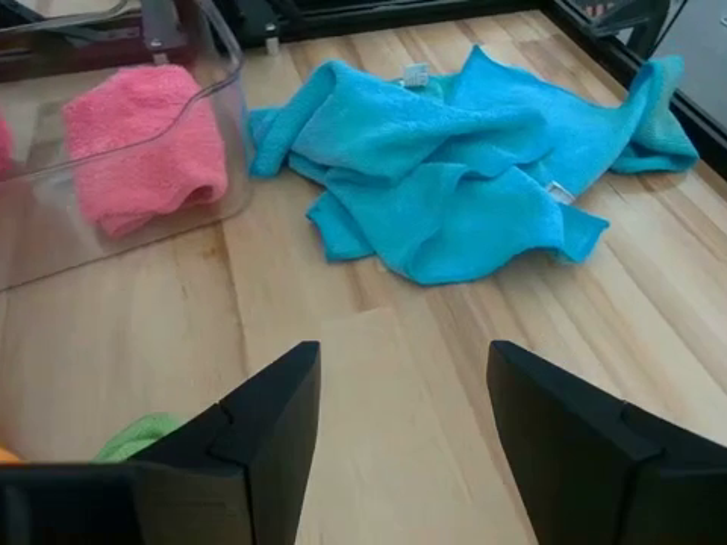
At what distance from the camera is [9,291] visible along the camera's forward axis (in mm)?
311

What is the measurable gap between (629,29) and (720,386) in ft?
1.28

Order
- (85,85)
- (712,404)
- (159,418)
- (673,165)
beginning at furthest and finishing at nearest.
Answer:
(85,85) → (673,165) → (712,404) → (159,418)

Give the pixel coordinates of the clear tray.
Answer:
[211,62]

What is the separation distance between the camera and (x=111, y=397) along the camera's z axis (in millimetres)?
269

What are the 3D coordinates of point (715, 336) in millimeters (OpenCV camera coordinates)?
(216, 40, 299)

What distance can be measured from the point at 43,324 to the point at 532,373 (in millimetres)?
307

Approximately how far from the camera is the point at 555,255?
0.34 metres

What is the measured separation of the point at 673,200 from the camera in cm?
37.0

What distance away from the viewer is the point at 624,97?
17.73 inches

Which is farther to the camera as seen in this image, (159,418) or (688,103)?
(688,103)

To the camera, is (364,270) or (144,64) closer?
(364,270)

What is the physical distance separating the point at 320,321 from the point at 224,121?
136 mm

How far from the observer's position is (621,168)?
1.249 feet

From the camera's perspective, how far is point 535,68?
0.48 metres

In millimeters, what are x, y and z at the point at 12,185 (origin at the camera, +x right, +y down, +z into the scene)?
(-195, -49, 273)

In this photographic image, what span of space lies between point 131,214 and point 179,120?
0.270ft

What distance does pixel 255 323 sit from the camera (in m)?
0.30
